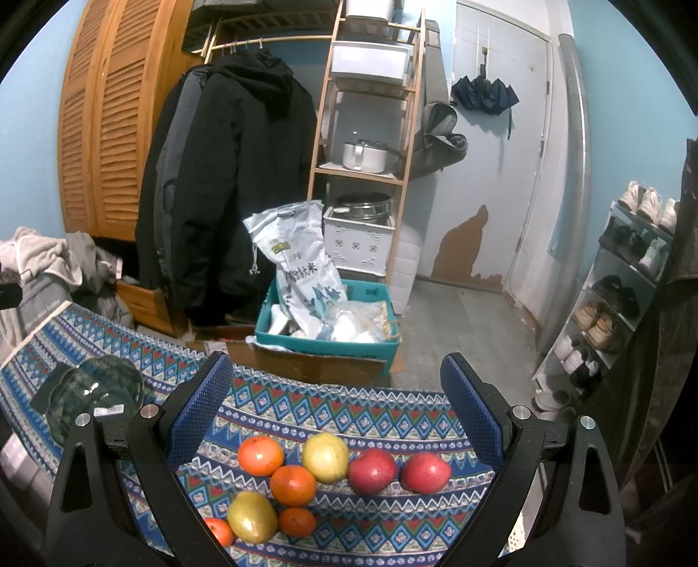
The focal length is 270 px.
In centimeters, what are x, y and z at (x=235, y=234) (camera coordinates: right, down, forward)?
(-28.6, -13.5, 71.3)

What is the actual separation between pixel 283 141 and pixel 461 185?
1.141 m

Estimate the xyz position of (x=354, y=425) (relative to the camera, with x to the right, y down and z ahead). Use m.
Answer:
(0.029, 0.242, 0.410)

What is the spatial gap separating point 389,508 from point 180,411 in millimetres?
380

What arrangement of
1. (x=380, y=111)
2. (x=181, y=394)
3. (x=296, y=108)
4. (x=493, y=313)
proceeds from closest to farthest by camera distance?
(x=181, y=394) → (x=296, y=108) → (x=380, y=111) → (x=493, y=313)

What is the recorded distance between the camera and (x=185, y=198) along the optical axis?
576 mm

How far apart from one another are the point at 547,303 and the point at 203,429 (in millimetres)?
1801

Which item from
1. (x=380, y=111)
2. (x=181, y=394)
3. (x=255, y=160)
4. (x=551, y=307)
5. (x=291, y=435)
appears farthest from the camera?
(x=551, y=307)

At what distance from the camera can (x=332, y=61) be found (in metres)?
0.594

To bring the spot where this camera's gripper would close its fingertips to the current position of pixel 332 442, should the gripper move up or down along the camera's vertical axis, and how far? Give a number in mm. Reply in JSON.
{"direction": "down", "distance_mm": 188}

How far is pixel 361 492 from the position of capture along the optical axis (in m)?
0.283

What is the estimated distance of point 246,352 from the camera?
831 millimetres

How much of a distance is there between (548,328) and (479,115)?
4.124 ft

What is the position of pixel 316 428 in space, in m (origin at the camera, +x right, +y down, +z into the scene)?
(-0.034, 0.241, 0.397)

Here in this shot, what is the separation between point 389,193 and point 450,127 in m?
0.390

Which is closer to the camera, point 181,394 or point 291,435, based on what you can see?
point 181,394

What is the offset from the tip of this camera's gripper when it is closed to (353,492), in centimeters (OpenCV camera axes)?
(2.3, 27.3, 17.9)

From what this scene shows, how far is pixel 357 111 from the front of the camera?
916 mm

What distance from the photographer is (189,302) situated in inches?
27.30

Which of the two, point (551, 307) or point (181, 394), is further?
point (551, 307)

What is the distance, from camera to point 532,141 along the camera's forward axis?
3.923ft

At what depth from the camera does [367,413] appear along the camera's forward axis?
16.77 inches

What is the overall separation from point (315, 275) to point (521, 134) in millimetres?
1566

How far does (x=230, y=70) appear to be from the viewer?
1.711 ft

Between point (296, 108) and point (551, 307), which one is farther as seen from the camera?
point (551, 307)

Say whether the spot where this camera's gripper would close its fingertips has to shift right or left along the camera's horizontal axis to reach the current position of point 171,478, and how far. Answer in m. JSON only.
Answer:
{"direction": "left", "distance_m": 0.042}

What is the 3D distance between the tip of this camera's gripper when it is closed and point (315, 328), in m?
0.555
